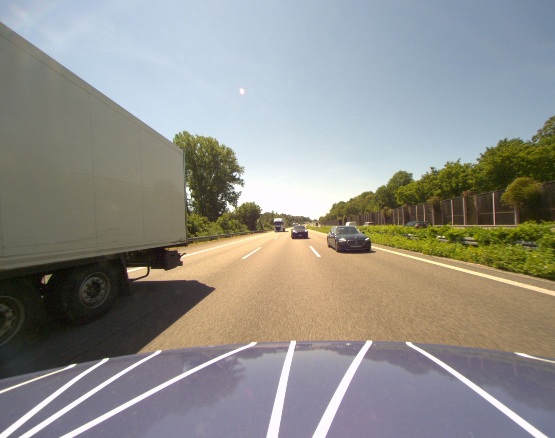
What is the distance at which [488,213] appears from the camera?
30463 millimetres

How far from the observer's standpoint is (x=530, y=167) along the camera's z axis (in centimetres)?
2901

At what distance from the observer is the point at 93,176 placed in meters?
4.09

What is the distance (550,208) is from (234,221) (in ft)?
158

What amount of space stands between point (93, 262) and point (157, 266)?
2.52m

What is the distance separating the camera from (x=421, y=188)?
154ft

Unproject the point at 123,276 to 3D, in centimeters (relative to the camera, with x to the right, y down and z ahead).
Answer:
(-309, 117, 473)

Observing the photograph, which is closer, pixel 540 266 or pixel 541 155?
pixel 540 266

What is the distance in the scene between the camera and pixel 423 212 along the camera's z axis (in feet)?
151

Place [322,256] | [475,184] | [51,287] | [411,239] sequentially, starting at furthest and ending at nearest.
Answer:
[475,184] → [411,239] → [322,256] → [51,287]

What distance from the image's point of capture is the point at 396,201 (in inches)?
2631

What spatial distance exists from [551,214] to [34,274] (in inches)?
1512

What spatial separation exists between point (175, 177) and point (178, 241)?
72.8 inches

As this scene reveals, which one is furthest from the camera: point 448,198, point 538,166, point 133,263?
point 448,198

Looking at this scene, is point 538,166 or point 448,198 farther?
point 448,198

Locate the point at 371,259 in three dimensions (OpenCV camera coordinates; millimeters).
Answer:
(4419, 1898, 10124)

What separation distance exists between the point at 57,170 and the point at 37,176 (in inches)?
11.5

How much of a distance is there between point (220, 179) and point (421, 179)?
61.1 metres

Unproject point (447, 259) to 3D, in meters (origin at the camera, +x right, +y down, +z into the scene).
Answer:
(7.22, 1.70, 8.92)

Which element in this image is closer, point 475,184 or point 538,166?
point 538,166

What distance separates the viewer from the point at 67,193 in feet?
11.8

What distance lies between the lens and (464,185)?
36.0 m

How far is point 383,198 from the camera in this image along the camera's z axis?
67.9 metres
